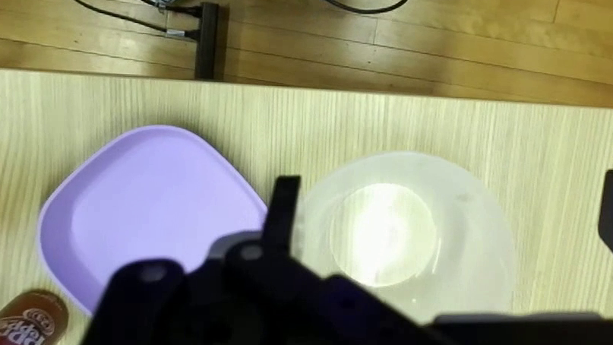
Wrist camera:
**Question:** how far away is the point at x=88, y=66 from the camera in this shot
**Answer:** The point at x=88, y=66 sits about 122.2 cm away.

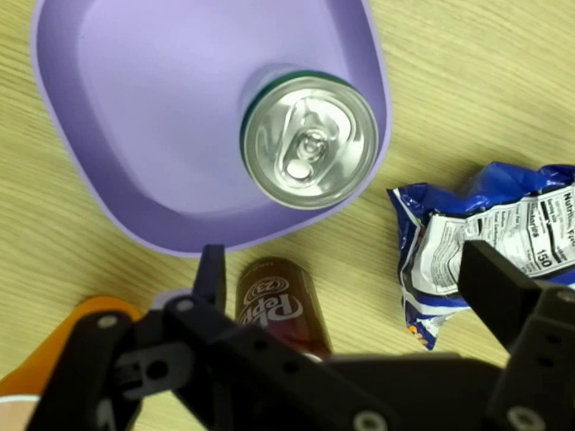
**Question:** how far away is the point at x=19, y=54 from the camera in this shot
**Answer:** The point at x=19, y=54 sits about 25.1 cm away.

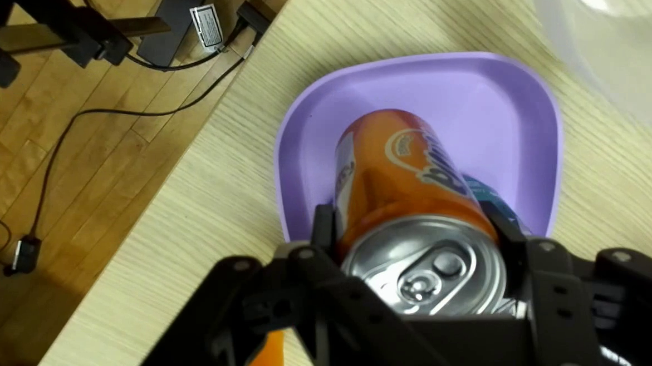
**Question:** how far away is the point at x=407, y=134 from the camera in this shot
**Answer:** The point at x=407, y=134 sits about 16.8 cm away.

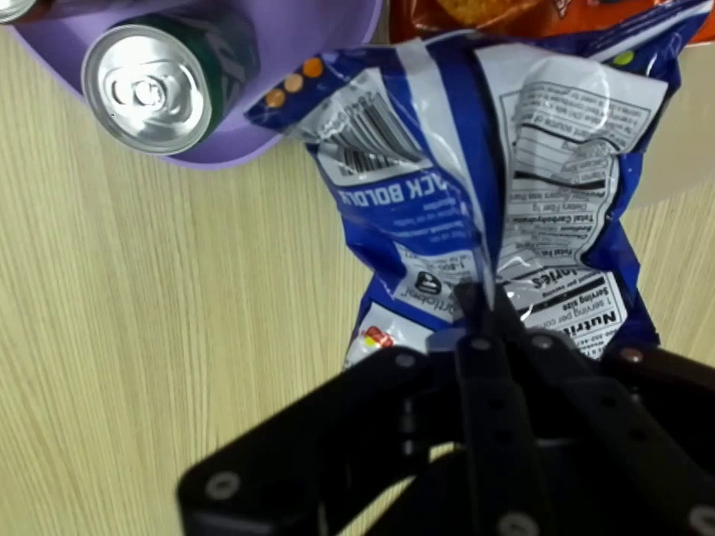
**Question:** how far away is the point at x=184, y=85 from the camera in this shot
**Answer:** The point at x=184, y=85 sits about 23.1 cm away.

